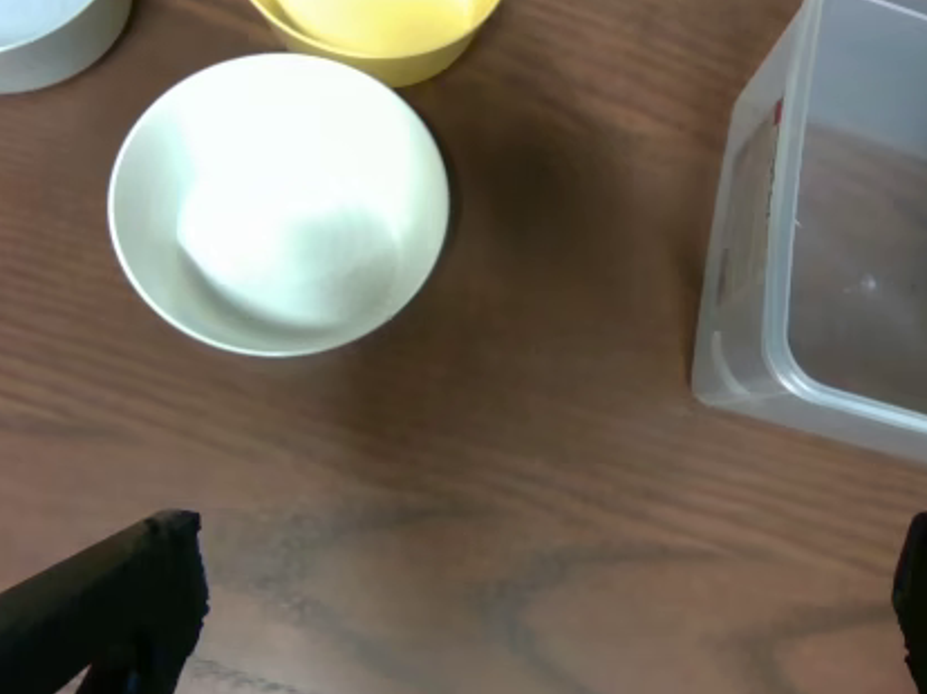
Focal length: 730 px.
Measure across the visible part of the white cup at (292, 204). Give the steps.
True size: about 12.1 cm
Edges: (110, 204), (448, 204)
Apparent size = 448 - 110 = 338 px
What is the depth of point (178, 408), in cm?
28.4
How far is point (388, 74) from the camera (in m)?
0.32
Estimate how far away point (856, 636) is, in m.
0.32
